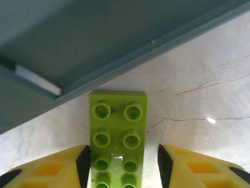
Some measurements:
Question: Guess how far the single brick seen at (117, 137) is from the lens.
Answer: 8 cm

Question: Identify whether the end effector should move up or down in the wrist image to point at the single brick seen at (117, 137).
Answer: Up

